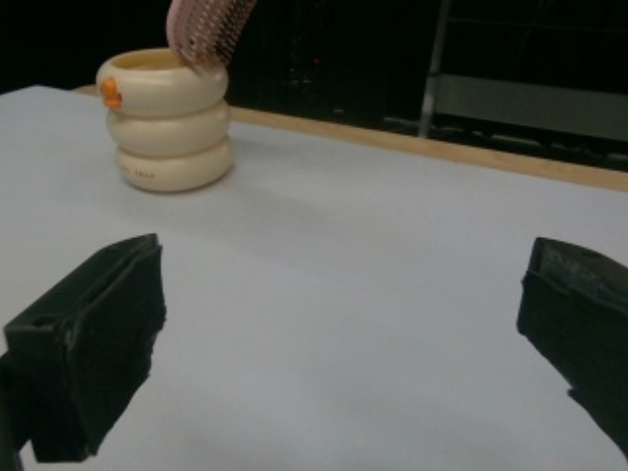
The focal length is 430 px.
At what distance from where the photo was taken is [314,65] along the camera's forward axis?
1.95 m

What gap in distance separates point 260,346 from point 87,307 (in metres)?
0.17

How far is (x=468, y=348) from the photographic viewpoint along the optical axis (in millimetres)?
229

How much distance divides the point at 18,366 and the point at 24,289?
23.8 centimetres

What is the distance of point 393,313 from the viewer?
249 millimetres

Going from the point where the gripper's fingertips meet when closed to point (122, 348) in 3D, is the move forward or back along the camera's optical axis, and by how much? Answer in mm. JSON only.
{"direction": "back", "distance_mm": 38}

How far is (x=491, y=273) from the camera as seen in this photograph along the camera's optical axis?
28.0cm

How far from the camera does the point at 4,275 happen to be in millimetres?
264

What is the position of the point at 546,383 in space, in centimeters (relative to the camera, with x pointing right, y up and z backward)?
(11.4, -7.3, -21.3)

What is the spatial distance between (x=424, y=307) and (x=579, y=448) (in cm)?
9.7

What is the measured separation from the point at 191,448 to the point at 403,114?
1760 mm

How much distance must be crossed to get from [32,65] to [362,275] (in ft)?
4.17

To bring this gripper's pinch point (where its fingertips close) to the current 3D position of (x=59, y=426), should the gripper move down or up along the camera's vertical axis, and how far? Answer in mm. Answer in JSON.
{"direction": "down", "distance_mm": 21}

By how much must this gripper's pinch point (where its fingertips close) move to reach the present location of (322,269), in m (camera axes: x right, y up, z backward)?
(0.001, -0.014, -0.167)

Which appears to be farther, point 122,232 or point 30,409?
point 122,232

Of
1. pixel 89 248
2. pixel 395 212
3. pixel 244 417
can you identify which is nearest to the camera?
pixel 244 417

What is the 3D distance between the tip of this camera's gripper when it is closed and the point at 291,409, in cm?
11.2

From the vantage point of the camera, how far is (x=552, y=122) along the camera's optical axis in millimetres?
1589

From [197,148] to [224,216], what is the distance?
62 millimetres

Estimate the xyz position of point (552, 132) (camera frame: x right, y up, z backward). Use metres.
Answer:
(0.923, 0.400, -1.681)

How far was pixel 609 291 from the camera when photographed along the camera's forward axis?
7.3 centimetres

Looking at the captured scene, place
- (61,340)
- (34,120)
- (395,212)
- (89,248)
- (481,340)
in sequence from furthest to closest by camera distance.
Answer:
1. (34,120)
2. (395,212)
3. (89,248)
4. (481,340)
5. (61,340)

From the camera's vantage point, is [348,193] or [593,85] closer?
[348,193]

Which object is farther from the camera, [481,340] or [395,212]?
[395,212]

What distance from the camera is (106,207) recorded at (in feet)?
1.10

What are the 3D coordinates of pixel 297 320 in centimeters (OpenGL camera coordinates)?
(-1.0, -4.8, -24.2)

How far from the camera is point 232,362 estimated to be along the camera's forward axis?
0.710ft
